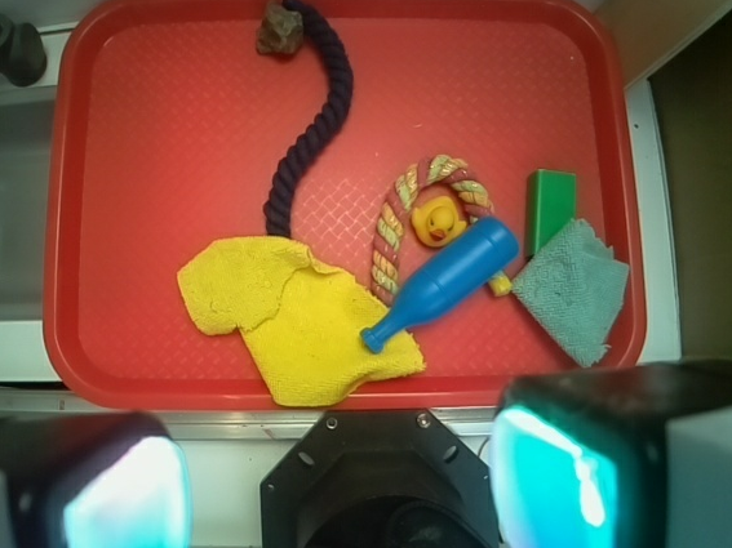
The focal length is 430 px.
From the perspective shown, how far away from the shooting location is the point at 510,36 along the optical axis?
0.328 metres

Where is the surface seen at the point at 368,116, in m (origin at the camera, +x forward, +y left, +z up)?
(0.313, -0.002, 0.115)

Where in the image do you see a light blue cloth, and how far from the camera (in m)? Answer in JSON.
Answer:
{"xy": [572, 292], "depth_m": 0.281}

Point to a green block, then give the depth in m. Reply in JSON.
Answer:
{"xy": [549, 206], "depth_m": 0.300}

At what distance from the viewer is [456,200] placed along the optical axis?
1.012 ft

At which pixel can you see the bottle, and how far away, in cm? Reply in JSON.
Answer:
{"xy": [446, 284], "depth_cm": 26.8}

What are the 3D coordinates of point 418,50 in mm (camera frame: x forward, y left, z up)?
(323, -40, 168)

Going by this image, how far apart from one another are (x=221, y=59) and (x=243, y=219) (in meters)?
0.124

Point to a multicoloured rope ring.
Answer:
[403, 212]

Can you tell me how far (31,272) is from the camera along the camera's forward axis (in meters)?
0.291

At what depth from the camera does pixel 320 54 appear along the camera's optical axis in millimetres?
316

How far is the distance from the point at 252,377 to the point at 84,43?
0.906 feet

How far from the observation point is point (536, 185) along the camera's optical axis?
11.93 inches

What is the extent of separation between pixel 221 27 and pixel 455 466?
35.2 cm

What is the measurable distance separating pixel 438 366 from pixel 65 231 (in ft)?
0.903

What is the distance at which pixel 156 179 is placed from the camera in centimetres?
29.7

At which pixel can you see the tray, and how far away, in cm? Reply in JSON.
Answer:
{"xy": [158, 168], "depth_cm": 29.8}

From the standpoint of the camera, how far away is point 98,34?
0.980 ft

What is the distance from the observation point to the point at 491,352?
0.298 metres

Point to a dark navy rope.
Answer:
(331, 119)
